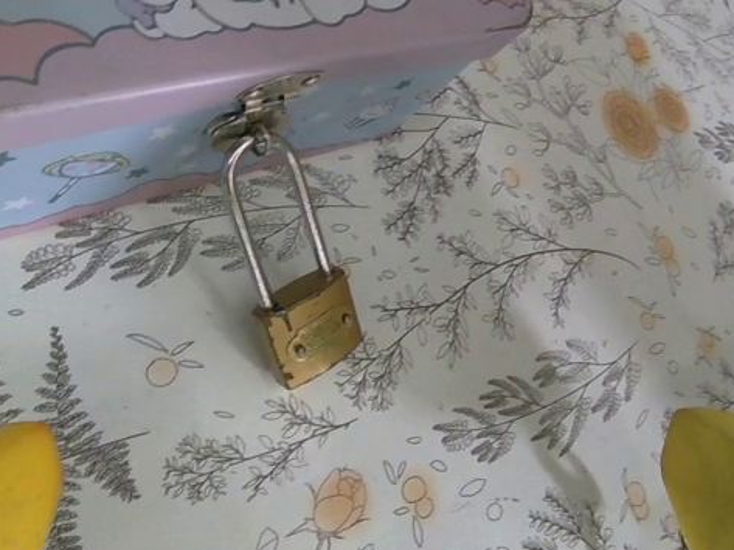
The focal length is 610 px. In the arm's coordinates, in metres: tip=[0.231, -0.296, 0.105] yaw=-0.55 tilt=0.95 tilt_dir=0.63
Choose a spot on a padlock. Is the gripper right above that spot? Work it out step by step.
Padlock: at (308, 328)
Where the gripper would land: (206, 462)
Error right in the image ≈ 0.021 m
Error up in the image ≈ 0.035 m
Image right, in the arm's axes = (cos(yaw), sin(yaw)) = (cos(-0.55), sin(-0.55)) = (0.853, -0.523)
Image up, in the arm's axes = (-sin(yaw), cos(yaw)) = (0.523, 0.853)
Move = error right × image right + error up × image up = 0.021 × (0.853, -0.523) + 0.035 × (0.523, 0.853) = (0.036, 0.019) m
New position = tip + move = (0.231, -0.296) + (0.036, 0.019) = (0.267, -0.277) m
Length of the move = √(0.036² + 0.019²) = 0.041 m
Lined up (within 0.02 m)? 0.041 ≥ 0.02, so no
